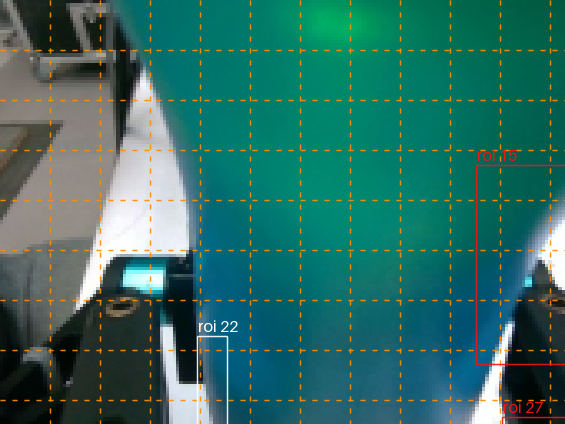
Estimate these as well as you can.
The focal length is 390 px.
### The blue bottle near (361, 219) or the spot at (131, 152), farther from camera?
spot at (131, 152)

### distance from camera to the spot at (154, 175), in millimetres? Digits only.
310

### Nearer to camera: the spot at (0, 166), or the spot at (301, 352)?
spot at (301, 352)

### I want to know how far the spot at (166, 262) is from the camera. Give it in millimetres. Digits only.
85

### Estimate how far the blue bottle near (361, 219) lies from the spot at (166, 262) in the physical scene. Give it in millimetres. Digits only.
51

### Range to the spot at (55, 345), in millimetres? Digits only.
69

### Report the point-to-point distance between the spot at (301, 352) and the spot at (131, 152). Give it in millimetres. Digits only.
310

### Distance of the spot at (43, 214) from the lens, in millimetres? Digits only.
1201

